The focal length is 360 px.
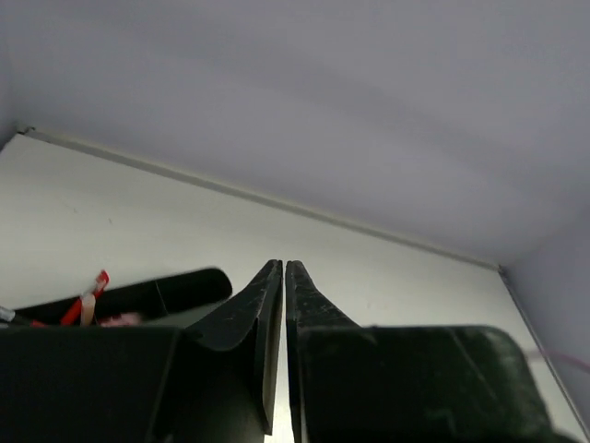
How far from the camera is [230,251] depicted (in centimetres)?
61.4

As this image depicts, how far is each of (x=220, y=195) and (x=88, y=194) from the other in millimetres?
225

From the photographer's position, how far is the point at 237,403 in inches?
2.32

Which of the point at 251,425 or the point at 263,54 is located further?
the point at 263,54

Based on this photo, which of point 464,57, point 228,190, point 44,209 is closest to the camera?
point 44,209

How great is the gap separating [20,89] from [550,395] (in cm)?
112.7

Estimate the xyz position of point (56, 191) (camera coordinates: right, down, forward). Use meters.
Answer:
(-0.369, -0.054, 0.546)

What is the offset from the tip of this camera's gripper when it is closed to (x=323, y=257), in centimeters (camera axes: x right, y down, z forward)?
(5.5, 4.3, 55.3)

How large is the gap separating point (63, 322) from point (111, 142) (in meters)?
0.41

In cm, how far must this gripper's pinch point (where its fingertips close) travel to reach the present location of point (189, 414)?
11.3

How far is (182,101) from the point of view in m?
0.61

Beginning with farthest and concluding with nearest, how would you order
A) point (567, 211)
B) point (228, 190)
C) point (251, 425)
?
1. point (567, 211)
2. point (228, 190)
3. point (251, 425)

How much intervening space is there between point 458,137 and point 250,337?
0.72m

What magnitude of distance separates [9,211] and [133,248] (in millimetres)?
167

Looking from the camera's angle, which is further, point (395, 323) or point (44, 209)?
point (395, 323)

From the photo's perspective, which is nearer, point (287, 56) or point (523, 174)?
point (287, 56)

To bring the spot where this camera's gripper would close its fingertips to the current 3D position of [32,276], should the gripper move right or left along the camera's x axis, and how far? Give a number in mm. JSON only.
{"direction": "left", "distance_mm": 330}

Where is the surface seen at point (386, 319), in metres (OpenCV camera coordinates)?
(0.165, 0.172, 0.666)

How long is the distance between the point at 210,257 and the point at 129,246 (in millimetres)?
123

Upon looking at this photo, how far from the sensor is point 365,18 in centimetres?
52.9

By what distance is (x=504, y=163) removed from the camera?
2.445ft

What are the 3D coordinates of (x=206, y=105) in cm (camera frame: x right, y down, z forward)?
(-15.7, -20.9, 62.1)

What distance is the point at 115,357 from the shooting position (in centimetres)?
3.2

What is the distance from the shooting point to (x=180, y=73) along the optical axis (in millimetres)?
576

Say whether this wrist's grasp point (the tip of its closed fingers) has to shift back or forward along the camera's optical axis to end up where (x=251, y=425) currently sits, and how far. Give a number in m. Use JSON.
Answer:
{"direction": "back", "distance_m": 0.078}

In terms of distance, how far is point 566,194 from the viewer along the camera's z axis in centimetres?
81.7

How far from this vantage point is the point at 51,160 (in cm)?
57.8
